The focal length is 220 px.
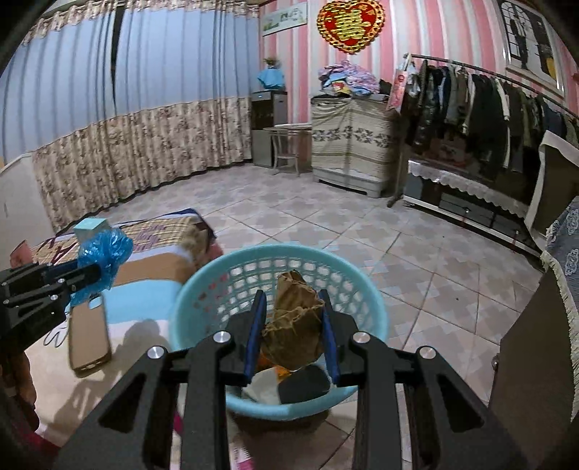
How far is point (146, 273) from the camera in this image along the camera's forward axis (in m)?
0.309

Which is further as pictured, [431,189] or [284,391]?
[431,189]

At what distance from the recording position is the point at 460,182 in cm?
134.3

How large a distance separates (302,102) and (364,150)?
1259mm

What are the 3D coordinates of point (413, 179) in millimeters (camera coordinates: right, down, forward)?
(1048, -491, 1651)

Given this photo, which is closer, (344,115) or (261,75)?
(344,115)

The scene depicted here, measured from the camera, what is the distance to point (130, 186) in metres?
1.979

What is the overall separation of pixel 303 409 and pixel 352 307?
18.5 centimetres

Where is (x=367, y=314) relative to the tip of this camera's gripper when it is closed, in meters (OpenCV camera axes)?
(0.098, 0.063, 0.134)

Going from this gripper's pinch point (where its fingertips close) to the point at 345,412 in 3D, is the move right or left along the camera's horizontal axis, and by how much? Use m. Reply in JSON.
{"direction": "right", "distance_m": 0.163}

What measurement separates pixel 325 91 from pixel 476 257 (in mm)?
1835

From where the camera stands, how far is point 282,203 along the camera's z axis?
1.787 metres

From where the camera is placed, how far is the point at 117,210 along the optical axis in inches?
71.10

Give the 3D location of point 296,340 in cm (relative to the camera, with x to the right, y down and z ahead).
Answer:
(0.3, 4.9, 9.9)

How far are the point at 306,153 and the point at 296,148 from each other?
143mm

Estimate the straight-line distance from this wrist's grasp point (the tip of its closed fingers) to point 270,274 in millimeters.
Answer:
236

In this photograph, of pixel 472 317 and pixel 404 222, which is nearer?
pixel 472 317

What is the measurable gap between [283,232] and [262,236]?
134mm

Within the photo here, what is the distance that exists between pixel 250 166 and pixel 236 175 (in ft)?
1.451

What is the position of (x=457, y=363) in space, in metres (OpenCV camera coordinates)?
(0.633, 0.475, 0.561)

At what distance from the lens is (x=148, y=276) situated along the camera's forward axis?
304 millimetres

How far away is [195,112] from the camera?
2229 millimetres

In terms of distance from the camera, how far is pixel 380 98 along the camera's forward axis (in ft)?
4.626

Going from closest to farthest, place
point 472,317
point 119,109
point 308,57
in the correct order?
point 472,317, point 119,109, point 308,57

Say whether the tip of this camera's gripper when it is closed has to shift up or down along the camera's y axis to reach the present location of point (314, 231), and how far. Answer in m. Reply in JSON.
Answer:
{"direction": "up", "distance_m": 0.076}

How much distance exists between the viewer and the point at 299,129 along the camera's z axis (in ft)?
7.352

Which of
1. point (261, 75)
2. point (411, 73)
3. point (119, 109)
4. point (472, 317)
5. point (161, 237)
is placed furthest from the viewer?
point (261, 75)
